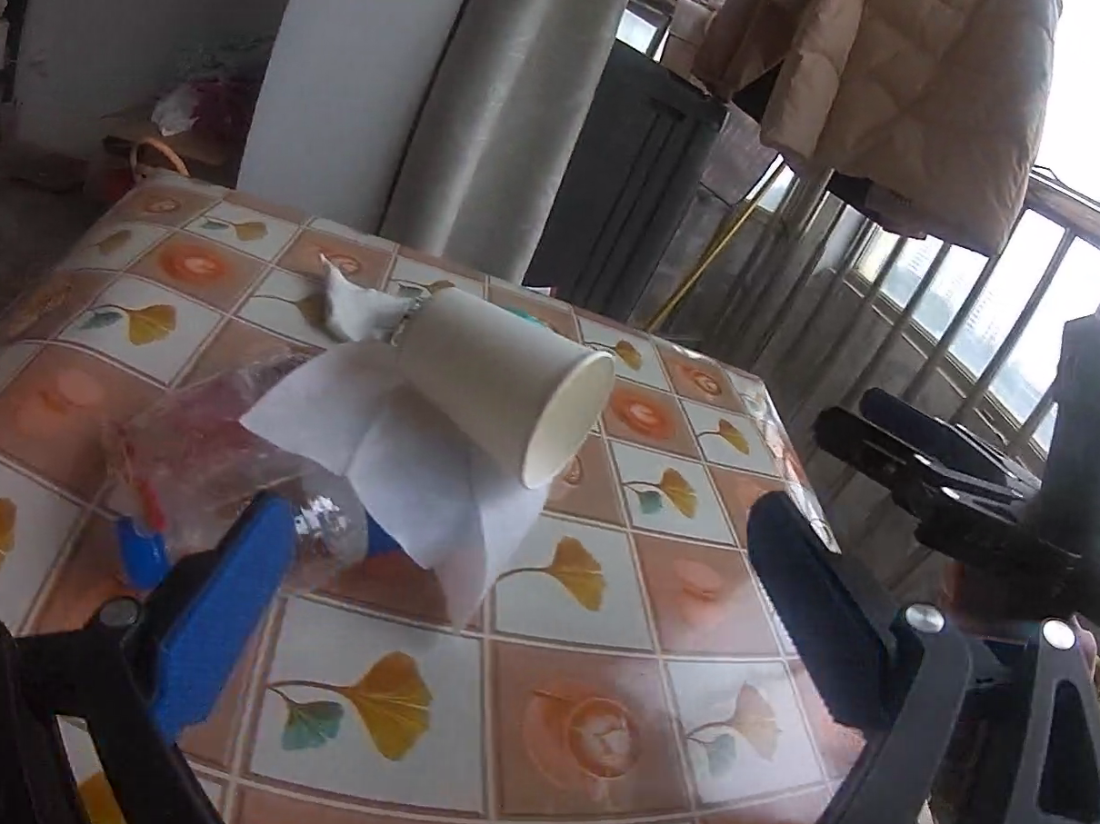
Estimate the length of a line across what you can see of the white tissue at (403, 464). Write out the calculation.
Real size ≈ 13.2 cm
Endpoints: (300, 367), (508, 563)
Apparent size = √((508 − 300)² + (563 − 367)²) = 286 px
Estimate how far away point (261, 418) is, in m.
0.21
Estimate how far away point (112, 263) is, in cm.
36.0
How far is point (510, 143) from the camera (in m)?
0.94
